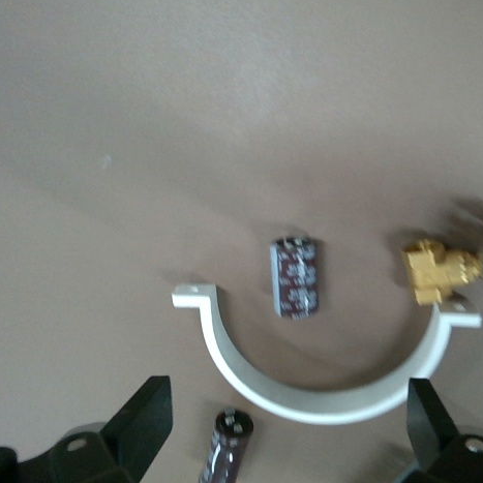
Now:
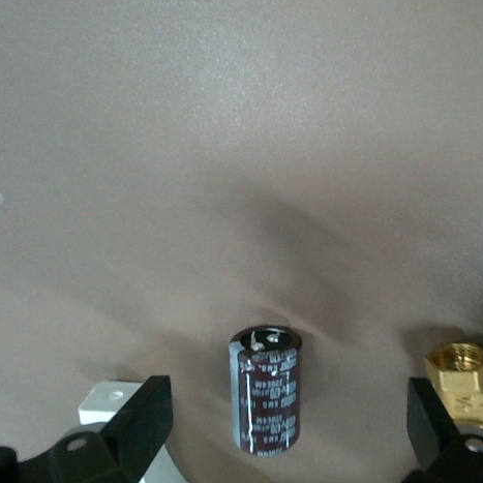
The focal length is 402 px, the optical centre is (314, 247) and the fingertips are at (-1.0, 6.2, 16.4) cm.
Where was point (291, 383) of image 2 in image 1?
[312, 269]
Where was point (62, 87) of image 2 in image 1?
[149, 81]
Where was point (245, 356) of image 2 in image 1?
[281, 251]
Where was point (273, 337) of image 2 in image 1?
[298, 241]
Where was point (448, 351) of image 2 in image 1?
[416, 245]
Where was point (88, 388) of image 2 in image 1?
[171, 289]
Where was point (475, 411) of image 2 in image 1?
[433, 279]
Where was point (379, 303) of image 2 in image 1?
[368, 217]
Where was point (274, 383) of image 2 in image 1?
[301, 267]
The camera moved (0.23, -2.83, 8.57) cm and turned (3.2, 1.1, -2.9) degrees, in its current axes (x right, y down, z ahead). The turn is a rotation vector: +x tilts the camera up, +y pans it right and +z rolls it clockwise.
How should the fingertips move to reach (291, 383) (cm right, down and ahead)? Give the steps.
In image 1: (312, 269)
Lens distortion: small
Corrected for the turn = (312, 269) rotated by (-3.2, -1.1, 2.9) degrees = (303, 291)
Disparity in y = 291 − 383 = -92 px
Pixels from centre = 291 − 247 = 44 px
Depth = (focal length × move down − pixels from centre × move ahead) / disparity = (402 × (-2.83) − 44 × 8.57) / (-92) = (-1137.66 − 377.08) / (-92) = -1514.74 / (-92) = 16.5 cm
Right of the camera = (x − centre x) × depth / focal length = (291 − 314) × 16.5 / 402 = -0.9 cm
Down from the camera = (y − centre y) × depth / focal length = (383 − 247) × 16.5 / 402 = 5.6 cm
Offset = (right, down, depth) − fingertips = (-0.9, 5.6, 16.5) − (-1.0, 6.2, 16.4) = (0.1, -0.6, 0.1) cm
Is that point where the fingertips would close? yes
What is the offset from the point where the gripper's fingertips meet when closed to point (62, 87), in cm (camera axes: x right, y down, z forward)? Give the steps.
In image 1: (149, 81)
Lens distortion: small
Corrected for the turn = (149, 81) rotated by (-3.2, -1.1, 2.9) degrees = (152, 97)
Disparity in x = 152 − 62 = 90 px
Pixels from centre = 152 − 314 = -162 px
Depth = (focal length × move right − pixels from centre × move ahead) / disparity = (402 × 0.23 − (-162) × 8.57) / 90 = (92.46 − (-1388.34)) / 90 = 1480.8 / 90 = 16.5 cm
Right of the camera = (x − centre x) × depth / focal length = (62 − 314) × 16.5 / 402 = -10.3 cm
Down from the camera = (y − centre y) × depth / focal length = (87 − 247) × 16.5 / 402 = -6.6 cm
Offset = (right, down, depth) − fingertips = (-10.3, -6.6, 16.5) − (-1.0, 6.2, 16.4) = (-9.3, -12.8, 0.1) cm
Is that point where the fingertips would close? no
